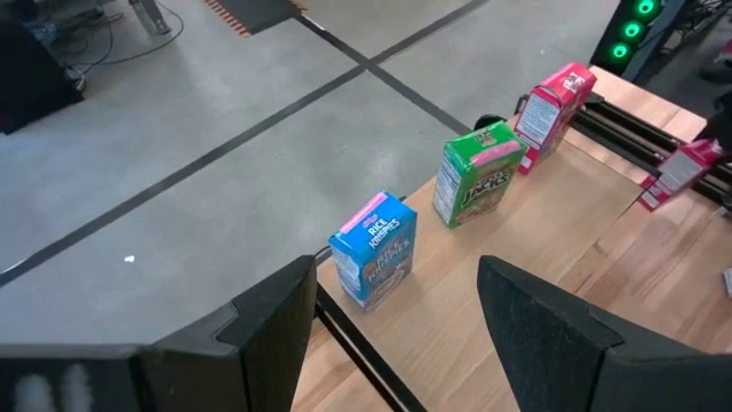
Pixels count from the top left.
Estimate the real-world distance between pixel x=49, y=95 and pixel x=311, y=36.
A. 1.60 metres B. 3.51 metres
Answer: A
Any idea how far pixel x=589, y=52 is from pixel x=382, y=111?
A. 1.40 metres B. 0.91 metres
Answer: A
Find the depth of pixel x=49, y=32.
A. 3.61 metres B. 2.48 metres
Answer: B
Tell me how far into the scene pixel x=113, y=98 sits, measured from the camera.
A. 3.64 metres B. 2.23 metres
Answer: B
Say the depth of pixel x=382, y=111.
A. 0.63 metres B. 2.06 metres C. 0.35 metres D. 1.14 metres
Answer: B
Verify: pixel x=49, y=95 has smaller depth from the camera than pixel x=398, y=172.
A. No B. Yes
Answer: A
